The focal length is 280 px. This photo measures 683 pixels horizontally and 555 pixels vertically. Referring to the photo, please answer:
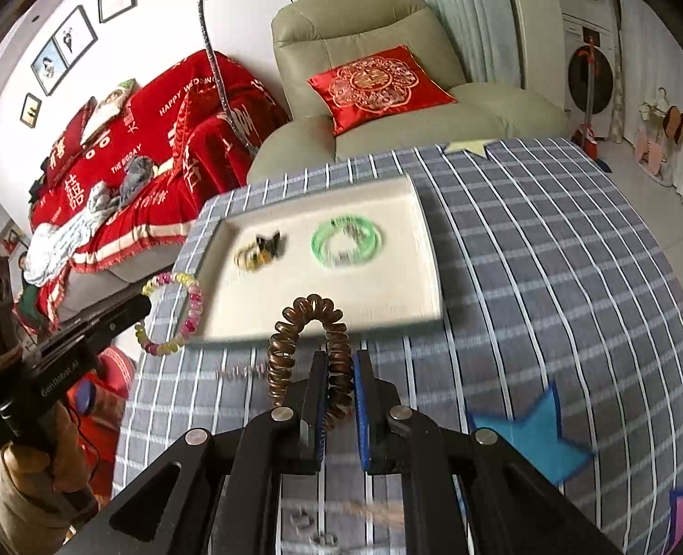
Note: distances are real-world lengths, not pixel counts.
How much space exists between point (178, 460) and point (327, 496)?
0.184 meters

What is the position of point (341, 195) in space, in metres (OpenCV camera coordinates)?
(0.000, -0.111, 0.370)

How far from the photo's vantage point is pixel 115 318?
0.147 meters

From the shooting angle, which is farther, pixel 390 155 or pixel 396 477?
pixel 390 155

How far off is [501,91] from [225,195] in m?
0.915

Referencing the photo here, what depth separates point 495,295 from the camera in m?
0.242

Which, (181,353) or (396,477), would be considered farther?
(181,353)

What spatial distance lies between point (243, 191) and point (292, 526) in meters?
0.534

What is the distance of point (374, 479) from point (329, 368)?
13.5 cm

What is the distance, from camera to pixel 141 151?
122.0 cm

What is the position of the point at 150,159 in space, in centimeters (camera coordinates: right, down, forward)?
(-108.9, -68.9, 122.8)

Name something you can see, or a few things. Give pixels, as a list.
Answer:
- bronze coil band [314,324]

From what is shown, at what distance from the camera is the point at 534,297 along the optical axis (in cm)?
22.6

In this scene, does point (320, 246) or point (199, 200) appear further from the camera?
point (199, 200)

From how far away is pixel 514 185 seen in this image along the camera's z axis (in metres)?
0.324

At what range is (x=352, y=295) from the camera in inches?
11.27

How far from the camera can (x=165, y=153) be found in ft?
4.097

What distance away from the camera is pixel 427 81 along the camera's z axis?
759mm
